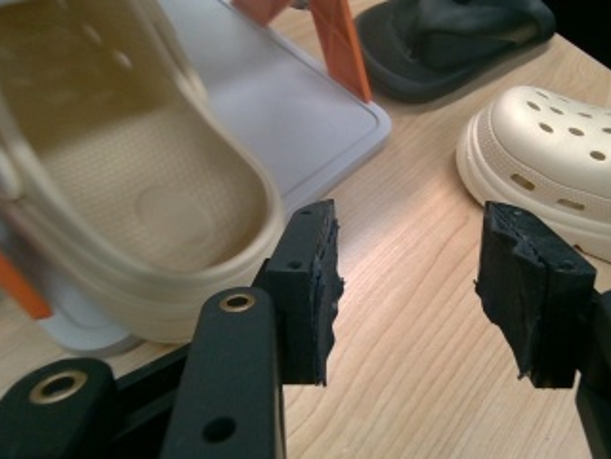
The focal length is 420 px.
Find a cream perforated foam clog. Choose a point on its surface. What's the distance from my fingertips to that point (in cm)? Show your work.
Where the fingertips would meet: at (405, 237), depth ≈ 11.2 cm
Cream perforated foam clog: at (126, 180), depth ≈ 18.8 cm
Ahead = object depth - fingertip depth = 18.8 - 11.2 = 7.6 cm
Right of the fingertips ≈ -12.0 cm
Down from the fingertips ≈ -2.4 cm
Straight-line distance = √(ahead² + right² + down²) = √(7.6² + (-12.0)² + (-2.4)²) = 14.4 cm
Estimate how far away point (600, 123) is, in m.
0.27
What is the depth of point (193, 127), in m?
0.19
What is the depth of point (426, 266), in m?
0.26
